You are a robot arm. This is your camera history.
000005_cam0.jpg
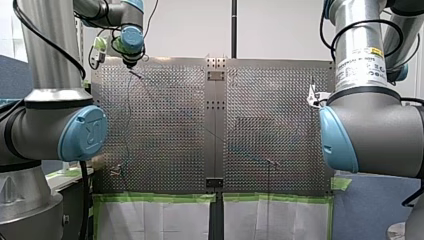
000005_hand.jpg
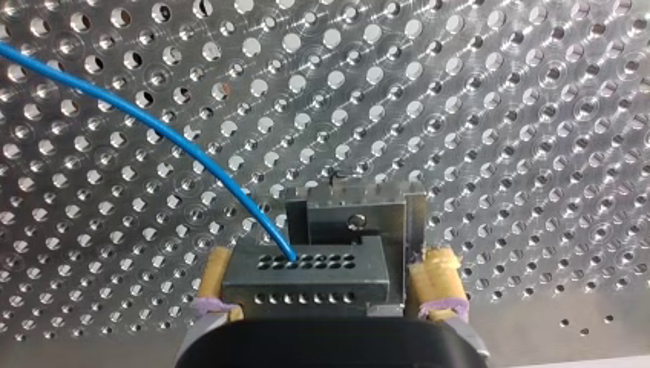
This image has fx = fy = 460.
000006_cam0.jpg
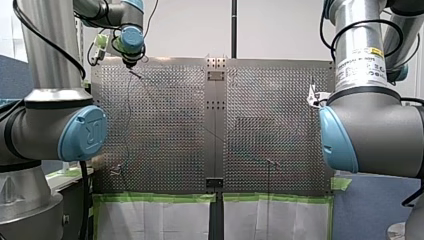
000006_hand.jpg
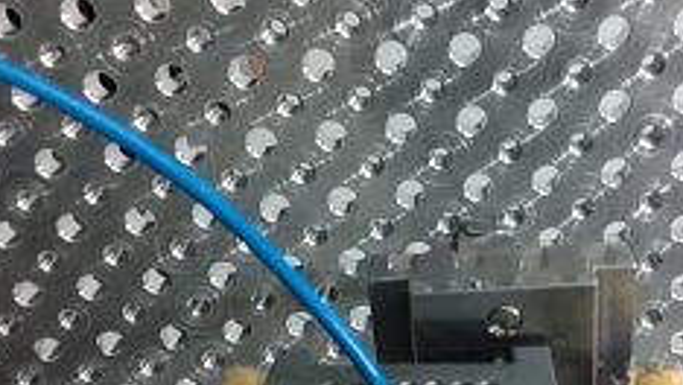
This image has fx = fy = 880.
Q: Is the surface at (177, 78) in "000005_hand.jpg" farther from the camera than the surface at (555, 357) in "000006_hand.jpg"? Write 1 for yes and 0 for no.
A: 1
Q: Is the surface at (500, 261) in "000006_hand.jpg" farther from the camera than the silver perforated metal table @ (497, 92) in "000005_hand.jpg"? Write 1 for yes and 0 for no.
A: 0
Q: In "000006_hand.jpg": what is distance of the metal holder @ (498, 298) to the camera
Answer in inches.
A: 4.8 inches.
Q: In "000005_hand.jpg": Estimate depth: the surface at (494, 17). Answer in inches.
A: 8.7 inches.
